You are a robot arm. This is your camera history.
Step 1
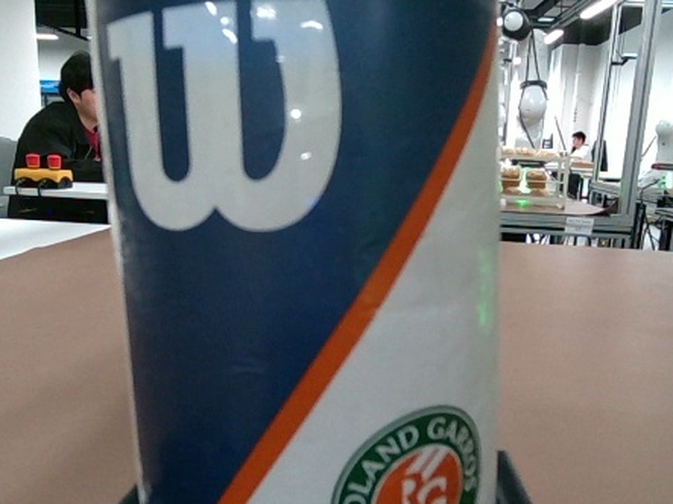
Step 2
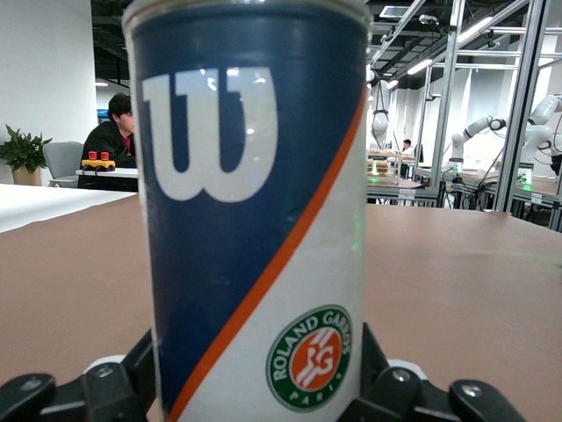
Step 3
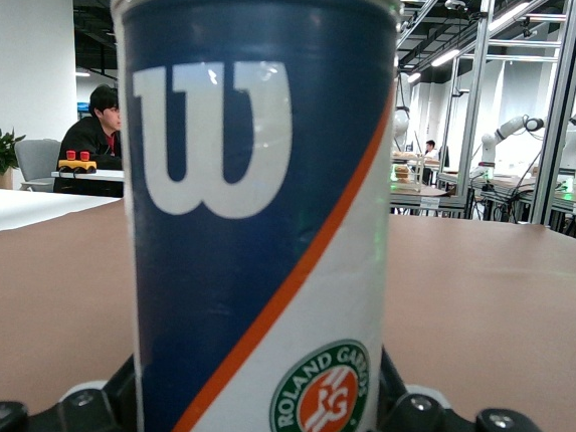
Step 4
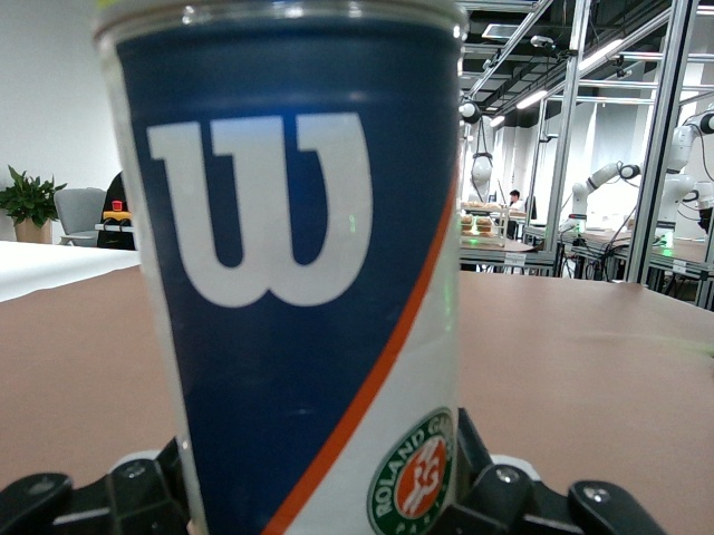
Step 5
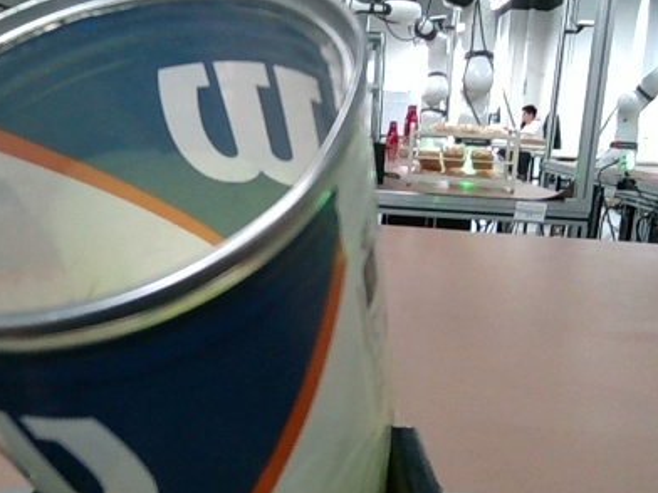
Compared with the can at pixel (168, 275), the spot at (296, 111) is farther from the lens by 5.3 cm.
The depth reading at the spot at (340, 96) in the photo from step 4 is 6.8 cm.
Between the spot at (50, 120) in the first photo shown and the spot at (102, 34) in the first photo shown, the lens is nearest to the spot at (102, 34) in the first photo shown.
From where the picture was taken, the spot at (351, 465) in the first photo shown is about 8.3 cm away.
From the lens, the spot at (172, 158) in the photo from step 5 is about 13.8 cm away.
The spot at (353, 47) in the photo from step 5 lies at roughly 9.2 cm from the camera.
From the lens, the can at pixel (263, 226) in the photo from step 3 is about 8.2 cm away.
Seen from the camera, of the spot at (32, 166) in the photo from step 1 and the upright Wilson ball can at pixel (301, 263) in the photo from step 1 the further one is the spot at (32, 166) in the photo from step 1.
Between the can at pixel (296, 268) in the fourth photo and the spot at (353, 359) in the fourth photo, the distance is 2.0 cm.
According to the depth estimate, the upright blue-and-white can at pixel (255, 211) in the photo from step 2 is 8.1 cm from the camera.
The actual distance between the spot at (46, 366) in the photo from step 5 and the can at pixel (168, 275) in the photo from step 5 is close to 1.7 cm.
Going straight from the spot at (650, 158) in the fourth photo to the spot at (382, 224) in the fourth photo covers 125.0 cm.
